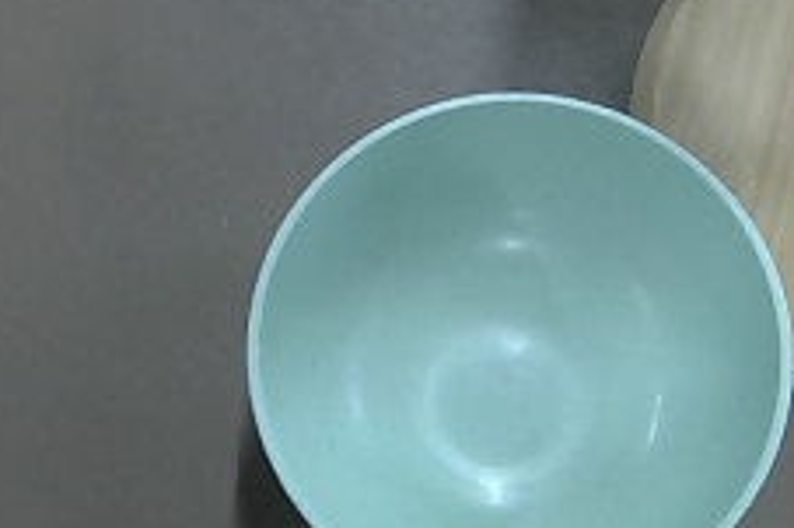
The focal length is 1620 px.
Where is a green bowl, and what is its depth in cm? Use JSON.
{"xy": [522, 316], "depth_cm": 44.7}
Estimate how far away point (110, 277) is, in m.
0.468
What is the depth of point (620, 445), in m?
0.437
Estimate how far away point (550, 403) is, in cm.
44.4
